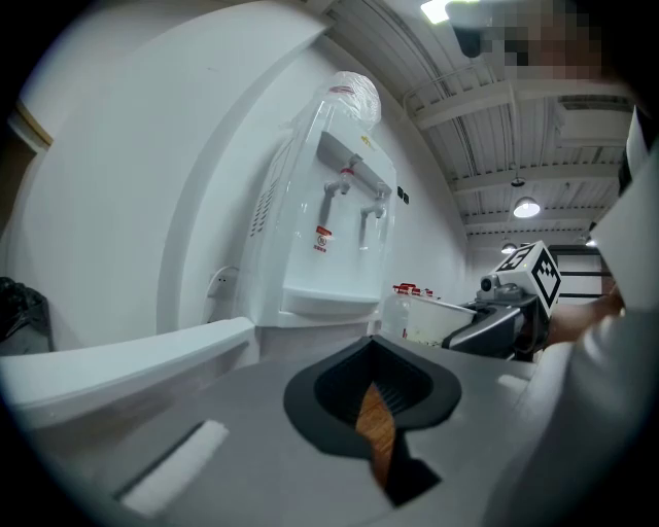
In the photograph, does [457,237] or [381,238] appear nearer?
[381,238]

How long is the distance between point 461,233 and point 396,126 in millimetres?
4072

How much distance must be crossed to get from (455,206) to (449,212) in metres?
0.93

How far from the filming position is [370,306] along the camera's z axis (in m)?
0.31

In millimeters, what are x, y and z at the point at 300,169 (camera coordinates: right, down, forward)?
(-54, -155, 227)

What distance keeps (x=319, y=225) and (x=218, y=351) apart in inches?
9.83

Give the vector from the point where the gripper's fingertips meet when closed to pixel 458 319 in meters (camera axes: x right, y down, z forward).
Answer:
(0.111, 0.000, 0.008)

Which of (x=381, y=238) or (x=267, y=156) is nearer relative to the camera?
(x=381, y=238)

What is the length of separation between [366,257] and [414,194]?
1681 mm

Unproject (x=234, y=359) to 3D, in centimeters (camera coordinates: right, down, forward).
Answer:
(-13.4, 13.1, 16.9)

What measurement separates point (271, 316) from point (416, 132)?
108.14 inches

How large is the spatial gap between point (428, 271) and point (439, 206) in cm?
124.0

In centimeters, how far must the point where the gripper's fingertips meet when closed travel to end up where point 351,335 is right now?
30.3

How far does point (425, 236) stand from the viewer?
1799 millimetres

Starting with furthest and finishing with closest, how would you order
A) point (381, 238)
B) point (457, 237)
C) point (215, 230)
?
point (457, 237) → point (215, 230) → point (381, 238)

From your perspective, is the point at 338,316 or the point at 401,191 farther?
the point at 401,191

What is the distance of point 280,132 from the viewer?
61.4cm

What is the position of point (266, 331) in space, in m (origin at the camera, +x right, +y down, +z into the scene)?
(-0.112, 0.115, 0.235)

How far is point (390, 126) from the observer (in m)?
1.31

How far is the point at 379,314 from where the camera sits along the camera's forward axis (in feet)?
1.22

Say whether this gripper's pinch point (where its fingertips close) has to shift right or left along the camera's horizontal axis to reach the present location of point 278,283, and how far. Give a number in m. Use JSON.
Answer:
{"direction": "left", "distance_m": 0.085}

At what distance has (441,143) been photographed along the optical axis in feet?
6.69

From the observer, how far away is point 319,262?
29.3cm

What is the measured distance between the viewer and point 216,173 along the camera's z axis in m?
0.47

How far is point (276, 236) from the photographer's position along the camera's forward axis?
21.0 cm

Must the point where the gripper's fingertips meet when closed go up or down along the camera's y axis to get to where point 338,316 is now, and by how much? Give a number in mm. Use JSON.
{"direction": "down", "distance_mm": 45}

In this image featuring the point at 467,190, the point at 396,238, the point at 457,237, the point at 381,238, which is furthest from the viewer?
the point at 457,237
